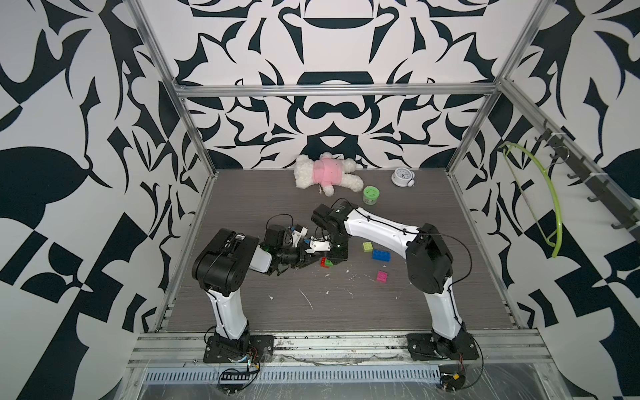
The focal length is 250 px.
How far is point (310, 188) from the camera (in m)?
1.135
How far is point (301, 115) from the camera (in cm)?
105.7
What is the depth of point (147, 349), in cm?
76.6
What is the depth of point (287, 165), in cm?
125.7
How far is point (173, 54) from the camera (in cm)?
86.4
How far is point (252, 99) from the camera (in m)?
1.000
